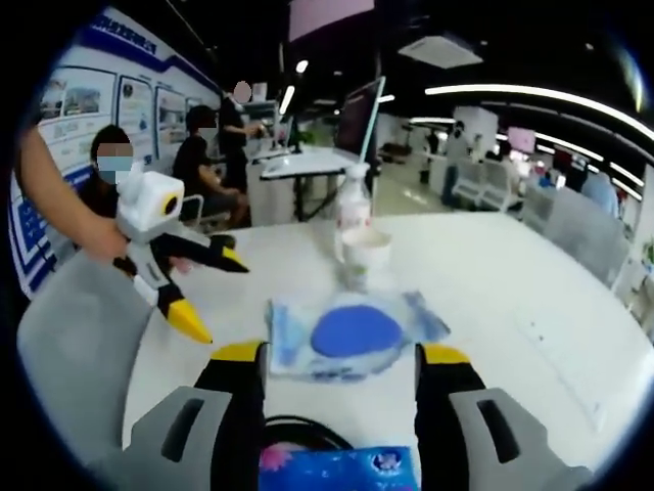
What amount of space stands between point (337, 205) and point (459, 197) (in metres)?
2.819

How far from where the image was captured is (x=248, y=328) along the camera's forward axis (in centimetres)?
25.5

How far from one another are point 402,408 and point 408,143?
5478 mm

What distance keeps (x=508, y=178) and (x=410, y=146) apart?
343.9cm

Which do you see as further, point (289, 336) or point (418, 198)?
point (418, 198)

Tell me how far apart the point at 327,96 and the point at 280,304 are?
5.042m

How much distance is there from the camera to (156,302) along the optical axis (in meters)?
0.138

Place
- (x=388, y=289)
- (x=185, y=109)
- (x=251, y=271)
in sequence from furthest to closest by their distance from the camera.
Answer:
(x=185, y=109) → (x=251, y=271) → (x=388, y=289)

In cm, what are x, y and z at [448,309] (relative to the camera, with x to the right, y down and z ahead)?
(17.0, 9.2, 29.2)

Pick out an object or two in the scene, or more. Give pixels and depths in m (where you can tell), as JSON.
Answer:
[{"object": "tissue pack", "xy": [342, 466]}, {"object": "wipes pack", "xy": [347, 331], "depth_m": 0.247}]

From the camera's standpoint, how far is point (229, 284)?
330 mm

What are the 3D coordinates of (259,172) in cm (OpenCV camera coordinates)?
(-64.5, -63.5, 163.5)

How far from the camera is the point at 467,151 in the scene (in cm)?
234.2

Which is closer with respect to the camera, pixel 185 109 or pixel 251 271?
pixel 251 271

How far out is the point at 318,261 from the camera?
402mm

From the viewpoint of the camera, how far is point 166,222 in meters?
0.188

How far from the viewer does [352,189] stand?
0.341 meters

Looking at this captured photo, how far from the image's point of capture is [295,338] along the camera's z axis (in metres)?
0.237
